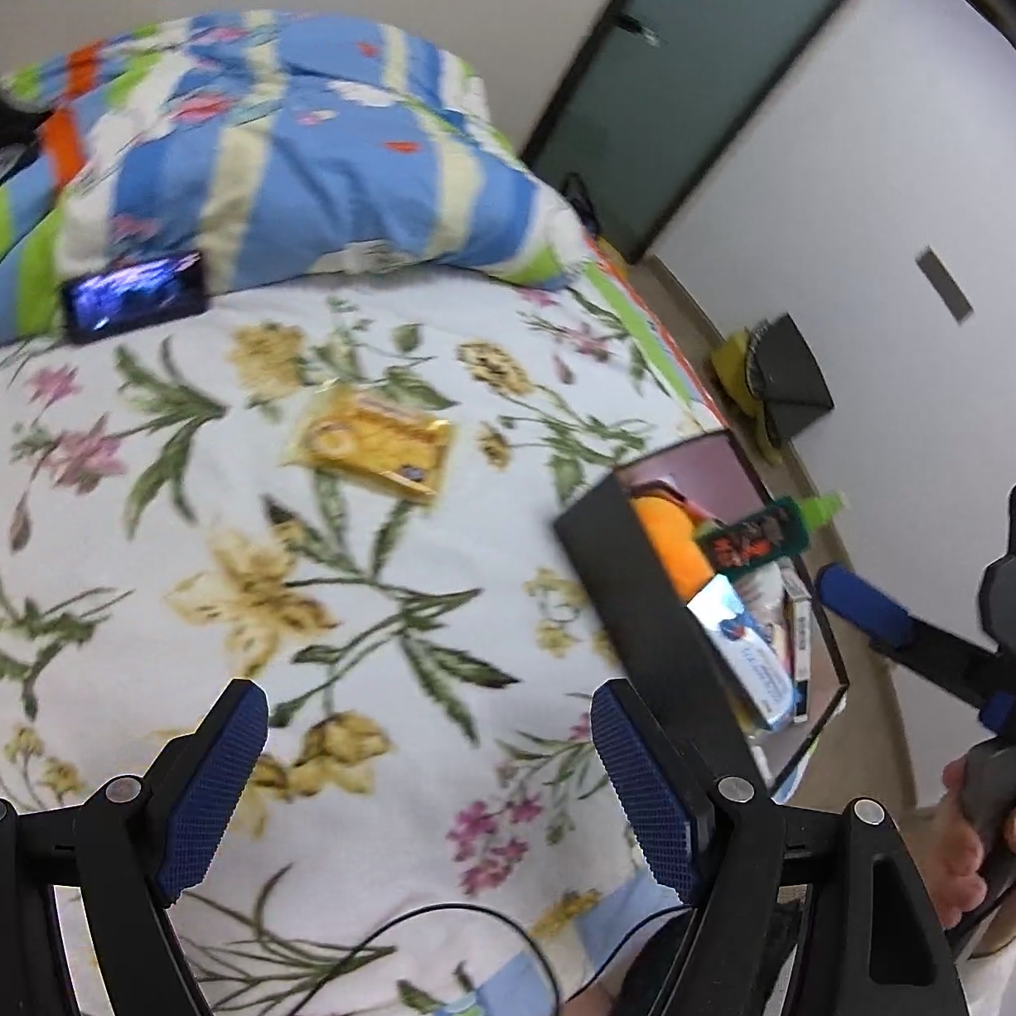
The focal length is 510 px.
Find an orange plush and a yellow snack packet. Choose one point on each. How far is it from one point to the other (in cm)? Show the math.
Orange plush: at (673, 536), depth ≈ 41.5 cm
Yellow snack packet: at (372, 445), depth ≈ 44.0 cm
Gap across the image ≈ 27.7 cm
Depth gap = 44.0 − 41.5 = 2.5 cm
Distance = √(gap across the image² + depth gap²) = √(27.7² + 2.5²) = 27.8 cm
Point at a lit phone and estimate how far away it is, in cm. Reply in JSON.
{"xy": [136, 296], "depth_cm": 40.6}
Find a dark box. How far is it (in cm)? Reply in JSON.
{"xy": [652, 601], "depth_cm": 40.8}
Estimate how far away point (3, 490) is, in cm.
33.8
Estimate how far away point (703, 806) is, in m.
0.07
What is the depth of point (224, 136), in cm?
35.2
